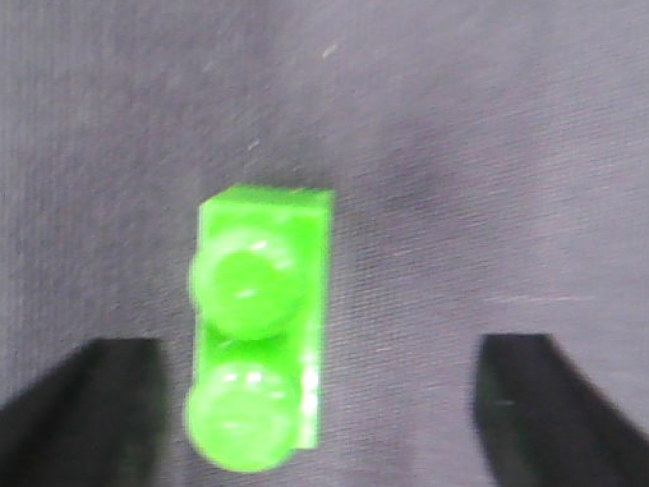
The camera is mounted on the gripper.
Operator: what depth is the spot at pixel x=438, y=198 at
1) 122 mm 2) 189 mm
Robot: 2
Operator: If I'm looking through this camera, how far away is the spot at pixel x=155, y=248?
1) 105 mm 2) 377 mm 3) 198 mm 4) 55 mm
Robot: 3
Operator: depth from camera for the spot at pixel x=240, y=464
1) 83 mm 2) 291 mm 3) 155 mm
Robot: 3
